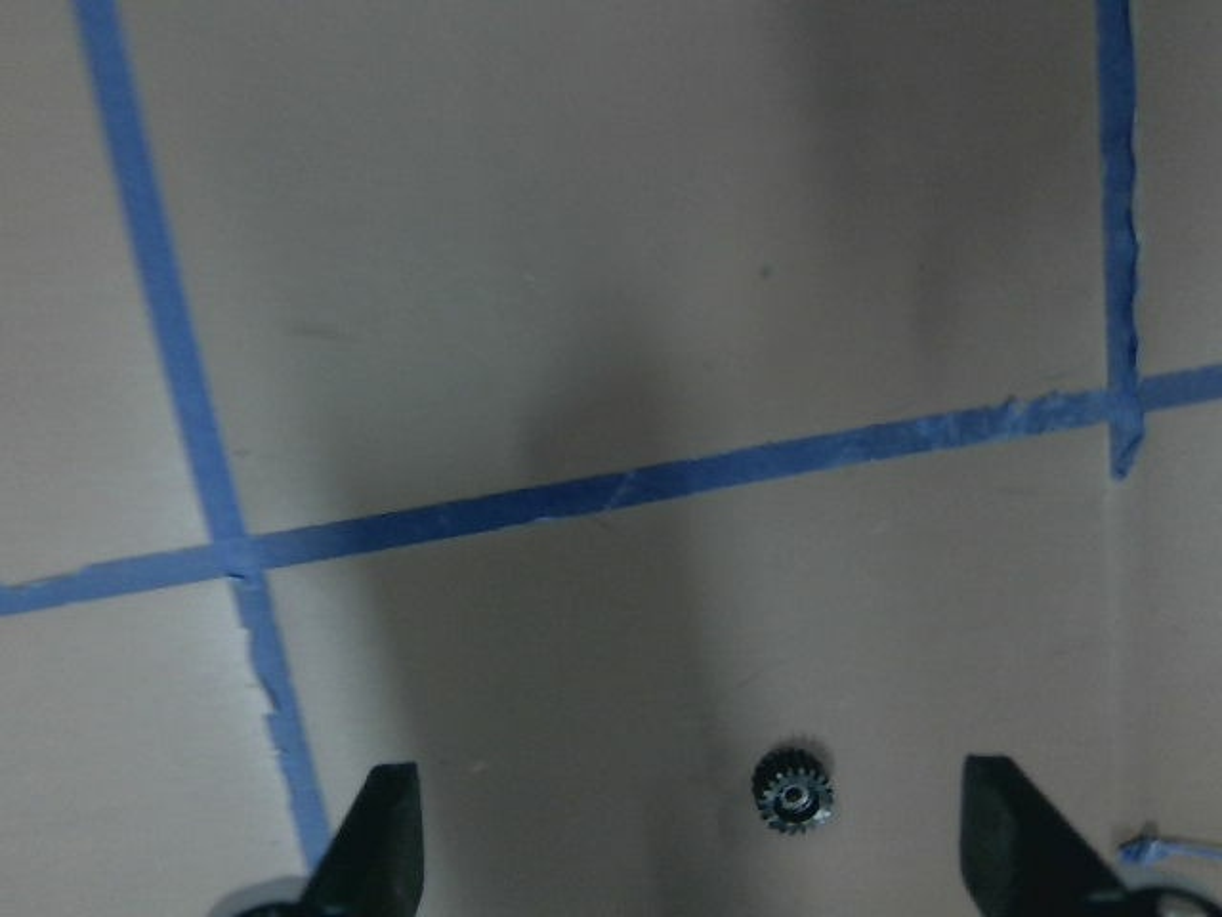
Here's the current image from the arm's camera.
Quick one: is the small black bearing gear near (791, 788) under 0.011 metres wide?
no
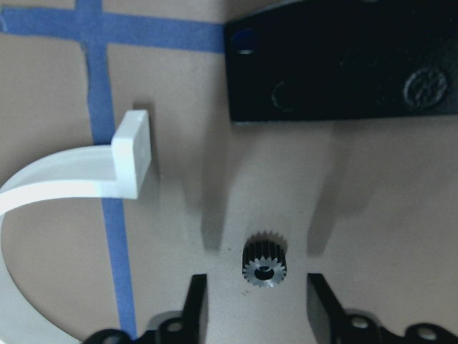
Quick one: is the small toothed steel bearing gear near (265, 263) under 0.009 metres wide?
no
